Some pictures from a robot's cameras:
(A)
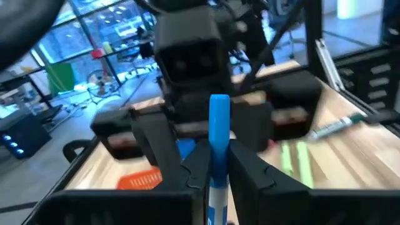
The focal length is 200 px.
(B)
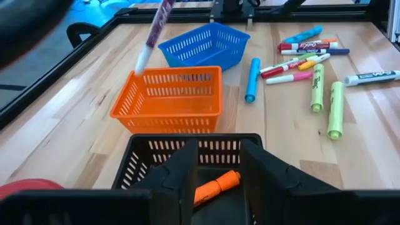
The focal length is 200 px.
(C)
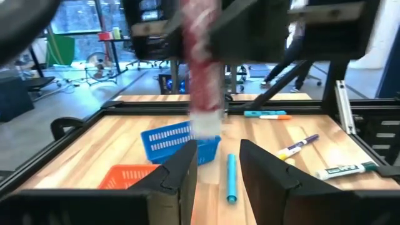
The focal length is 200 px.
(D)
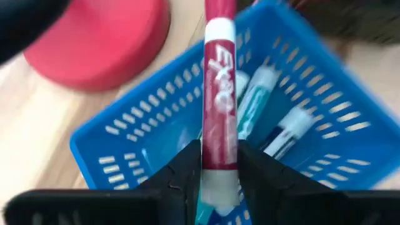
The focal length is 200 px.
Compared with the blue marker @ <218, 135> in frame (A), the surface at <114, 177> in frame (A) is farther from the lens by 39.0 cm.
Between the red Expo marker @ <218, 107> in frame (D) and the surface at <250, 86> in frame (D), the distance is 5.8 cm.
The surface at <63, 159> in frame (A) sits 253.7 cm from the camera.
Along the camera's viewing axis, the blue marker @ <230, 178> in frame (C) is 37.7 cm out.
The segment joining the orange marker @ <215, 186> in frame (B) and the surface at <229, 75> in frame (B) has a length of 24.1 cm.
